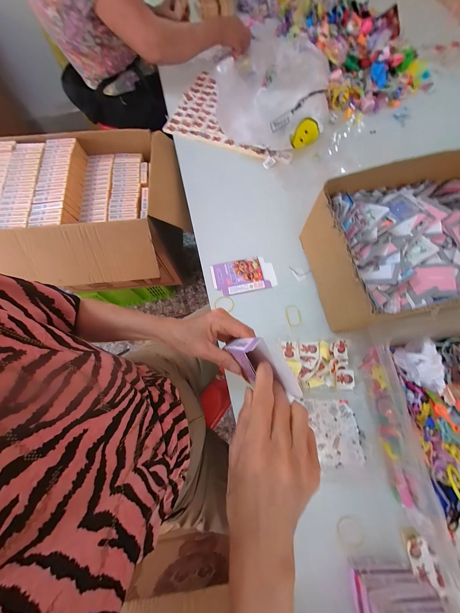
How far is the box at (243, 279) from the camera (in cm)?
50.7
